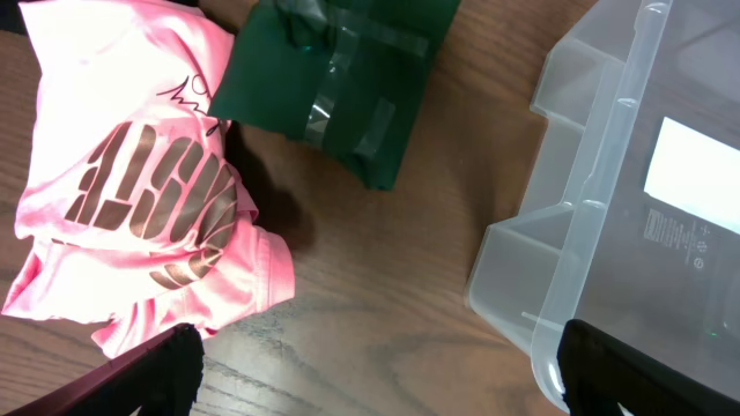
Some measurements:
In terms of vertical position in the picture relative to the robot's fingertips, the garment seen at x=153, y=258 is further up.
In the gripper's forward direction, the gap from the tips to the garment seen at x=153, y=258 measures 10.8cm.
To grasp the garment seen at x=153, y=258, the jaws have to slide left.
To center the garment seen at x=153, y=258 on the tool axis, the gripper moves 12.5cm left and 4.7cm down.
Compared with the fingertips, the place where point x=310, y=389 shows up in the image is lower.
